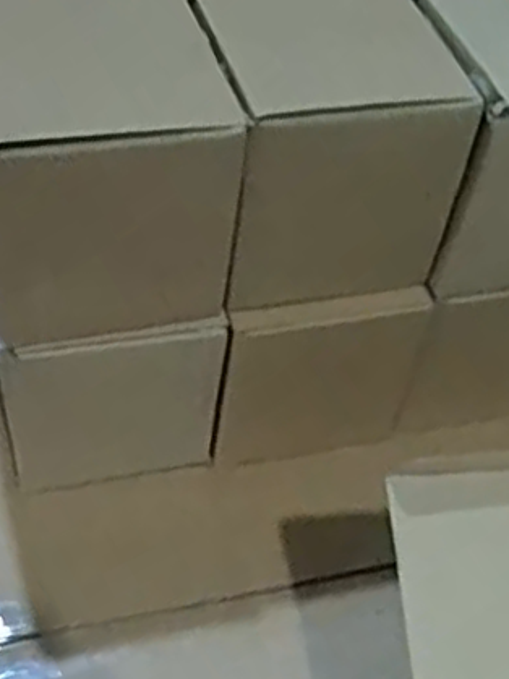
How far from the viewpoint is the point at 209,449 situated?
0.488 m

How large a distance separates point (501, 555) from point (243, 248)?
6.22 inches

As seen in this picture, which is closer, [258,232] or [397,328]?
[258,232]

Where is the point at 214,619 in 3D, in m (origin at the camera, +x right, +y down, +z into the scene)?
(-0.017, 0.121, 0.441)

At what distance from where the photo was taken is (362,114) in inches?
14.95

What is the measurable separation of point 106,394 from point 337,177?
13.5 cm

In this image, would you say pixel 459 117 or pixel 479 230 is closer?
pixel 459 117

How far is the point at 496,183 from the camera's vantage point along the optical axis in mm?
418

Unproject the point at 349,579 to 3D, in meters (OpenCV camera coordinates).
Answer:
(0.042, 0.107, 0.463)

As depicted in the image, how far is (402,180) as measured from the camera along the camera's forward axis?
0.409 metres

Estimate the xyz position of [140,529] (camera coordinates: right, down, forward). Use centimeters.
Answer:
(-5.2, 8.7, 46.8)

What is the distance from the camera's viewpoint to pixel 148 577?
451 millimetres

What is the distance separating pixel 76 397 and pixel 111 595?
0.087 m

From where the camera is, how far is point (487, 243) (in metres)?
0.443

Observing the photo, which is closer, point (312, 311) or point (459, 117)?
point (459, 117)

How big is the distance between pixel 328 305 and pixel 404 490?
4.87 inches

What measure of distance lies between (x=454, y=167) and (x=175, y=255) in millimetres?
114

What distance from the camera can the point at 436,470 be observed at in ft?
1.119

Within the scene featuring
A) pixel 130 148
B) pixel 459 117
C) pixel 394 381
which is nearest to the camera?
pixel 130 148

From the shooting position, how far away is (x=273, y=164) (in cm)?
38.1

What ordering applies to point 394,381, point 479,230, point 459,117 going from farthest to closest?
point 394,381
point 479,230
point 459,117

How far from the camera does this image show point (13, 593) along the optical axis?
434 mm

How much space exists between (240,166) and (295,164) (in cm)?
2.2
